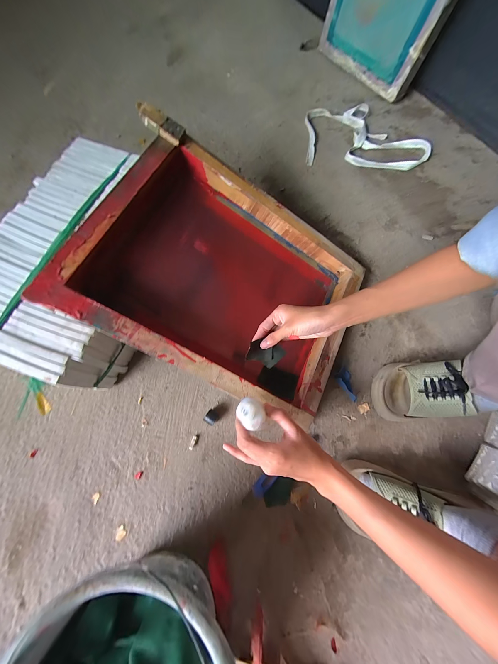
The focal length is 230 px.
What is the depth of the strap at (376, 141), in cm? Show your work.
Opposite edges: (308, 138), (432, 146)
Physical size ≈ 35.3 cm
Size in pixels = √((432 − 308)² + (146 − 138)²) = 124 px
Distance from the camera = focal length × physical size ÷ size in pixels = 230 × 35.3 ÷ 124 = 65.5 cm
